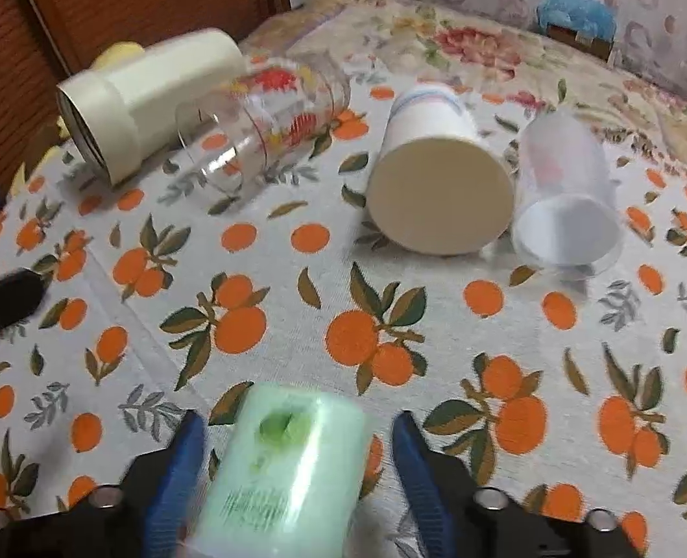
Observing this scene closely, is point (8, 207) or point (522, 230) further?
point (8, 207)

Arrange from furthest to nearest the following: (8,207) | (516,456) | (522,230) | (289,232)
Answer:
(8,207) → (289,232) → (522,230) → (516,456)

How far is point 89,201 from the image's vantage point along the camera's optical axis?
0.858 ft

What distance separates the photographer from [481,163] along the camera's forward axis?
162 millimetres

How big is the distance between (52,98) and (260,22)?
74.6 centimetres

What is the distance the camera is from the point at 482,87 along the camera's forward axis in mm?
826

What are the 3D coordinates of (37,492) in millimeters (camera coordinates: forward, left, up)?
(140, 157, -108)

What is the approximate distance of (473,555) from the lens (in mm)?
61

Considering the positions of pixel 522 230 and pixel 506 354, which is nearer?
pixel 506 354

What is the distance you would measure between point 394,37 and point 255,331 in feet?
3.575

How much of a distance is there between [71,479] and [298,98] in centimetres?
24.9

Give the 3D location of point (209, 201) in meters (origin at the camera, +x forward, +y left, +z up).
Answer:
(0.244, 0.084, 0.051)

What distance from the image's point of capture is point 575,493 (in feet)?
0.438

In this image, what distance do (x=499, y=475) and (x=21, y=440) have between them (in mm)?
247

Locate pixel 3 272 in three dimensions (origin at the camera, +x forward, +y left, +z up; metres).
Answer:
(0.231, 0.265, 0.014)

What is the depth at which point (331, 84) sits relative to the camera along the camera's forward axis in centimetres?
24.4

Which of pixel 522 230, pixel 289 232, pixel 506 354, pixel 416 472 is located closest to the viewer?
pixel 416 472

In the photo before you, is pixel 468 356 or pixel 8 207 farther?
pixel 8 207

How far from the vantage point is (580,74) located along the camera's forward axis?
0.892 m

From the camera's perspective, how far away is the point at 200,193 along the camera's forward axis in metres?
0.250

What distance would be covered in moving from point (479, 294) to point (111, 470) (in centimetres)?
19.9

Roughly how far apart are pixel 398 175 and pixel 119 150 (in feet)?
0.605

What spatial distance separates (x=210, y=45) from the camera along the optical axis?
0.851ft
